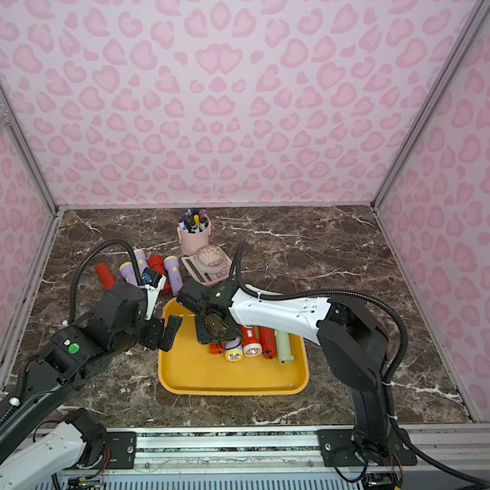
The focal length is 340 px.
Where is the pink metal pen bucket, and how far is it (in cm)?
(192, 245), 107.4 cm
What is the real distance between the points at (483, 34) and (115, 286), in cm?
100.9
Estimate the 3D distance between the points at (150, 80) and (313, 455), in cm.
99.8
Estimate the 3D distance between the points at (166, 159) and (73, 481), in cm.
88.3
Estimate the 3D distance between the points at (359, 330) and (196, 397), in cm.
45.6
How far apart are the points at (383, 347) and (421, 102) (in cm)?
79.5
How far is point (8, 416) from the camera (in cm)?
43.8
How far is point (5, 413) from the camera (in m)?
0.44
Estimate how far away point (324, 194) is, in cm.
124.1
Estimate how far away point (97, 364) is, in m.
0.51
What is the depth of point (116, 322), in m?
0.54
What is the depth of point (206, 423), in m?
0.79
